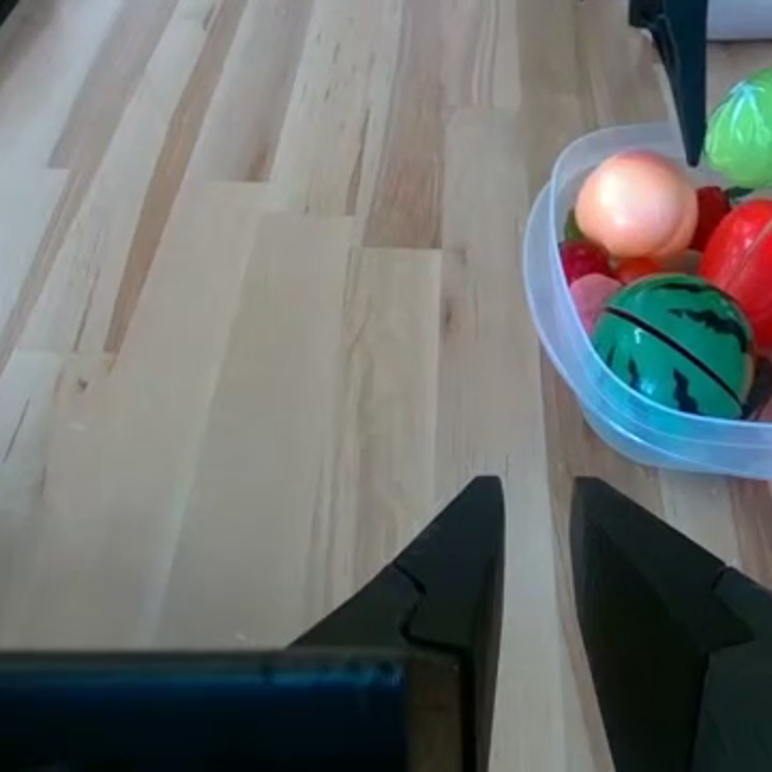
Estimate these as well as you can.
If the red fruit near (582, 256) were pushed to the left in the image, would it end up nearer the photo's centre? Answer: yes
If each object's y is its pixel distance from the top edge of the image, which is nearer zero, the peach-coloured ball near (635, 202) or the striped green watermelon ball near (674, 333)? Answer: the peach-coloured ball
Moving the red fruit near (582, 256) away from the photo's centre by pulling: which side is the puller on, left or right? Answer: right
